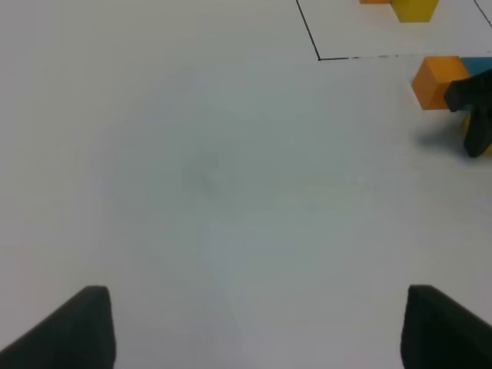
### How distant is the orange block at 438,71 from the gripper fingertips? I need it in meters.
0.423

